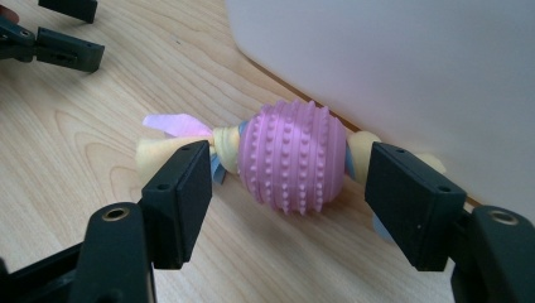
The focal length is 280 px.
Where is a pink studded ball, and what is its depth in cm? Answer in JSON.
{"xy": [292, 142], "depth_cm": 11.9}
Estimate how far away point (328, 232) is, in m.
0.150
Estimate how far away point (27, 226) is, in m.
0.160
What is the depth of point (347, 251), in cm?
14.5
